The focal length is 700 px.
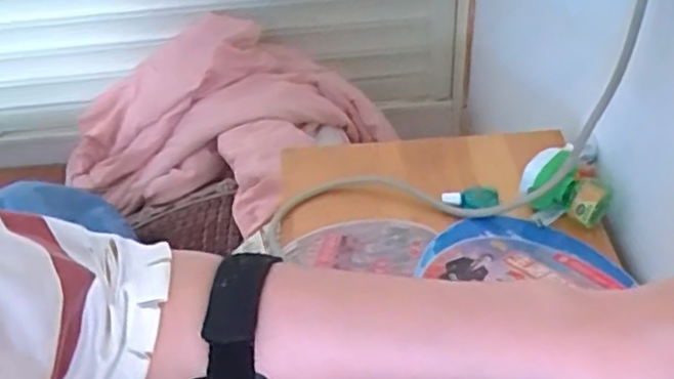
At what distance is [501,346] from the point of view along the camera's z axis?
0.268 metres

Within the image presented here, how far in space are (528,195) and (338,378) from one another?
1.476ft

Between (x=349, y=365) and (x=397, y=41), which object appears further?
(x=397, y=41)

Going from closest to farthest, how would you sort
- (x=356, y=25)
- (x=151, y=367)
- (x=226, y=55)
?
(x=151, y=367) < (x=226, y=55) < (x=356, y=25)

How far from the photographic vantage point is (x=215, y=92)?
4.089 feet

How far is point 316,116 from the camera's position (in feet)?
4.121

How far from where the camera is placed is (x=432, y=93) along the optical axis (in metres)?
1.482

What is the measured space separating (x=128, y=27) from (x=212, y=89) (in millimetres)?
230

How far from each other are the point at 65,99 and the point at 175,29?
0.285m

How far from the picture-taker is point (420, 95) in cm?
147.7

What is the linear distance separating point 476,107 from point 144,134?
689 mm

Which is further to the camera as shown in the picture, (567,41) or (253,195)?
(567,41)

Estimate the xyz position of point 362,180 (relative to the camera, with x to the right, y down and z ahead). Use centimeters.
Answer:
(2.7, -0.9, 75.8)

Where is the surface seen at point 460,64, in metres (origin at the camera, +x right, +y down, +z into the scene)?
(0.250, -0.254, 1.421)

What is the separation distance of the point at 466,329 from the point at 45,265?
165mm

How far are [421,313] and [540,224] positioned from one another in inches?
18.15

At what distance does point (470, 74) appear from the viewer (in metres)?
1.429

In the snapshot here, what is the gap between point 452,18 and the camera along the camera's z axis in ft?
4.511

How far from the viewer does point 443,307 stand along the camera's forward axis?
28.4 centimetres

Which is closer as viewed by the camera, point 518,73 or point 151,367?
point 151,367

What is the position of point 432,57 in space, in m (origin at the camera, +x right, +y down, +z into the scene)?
(0.195, -0.268, 1.431)

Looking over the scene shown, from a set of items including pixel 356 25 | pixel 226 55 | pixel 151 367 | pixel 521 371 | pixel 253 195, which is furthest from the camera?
pixel 356 25

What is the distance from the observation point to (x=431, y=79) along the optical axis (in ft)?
4.784
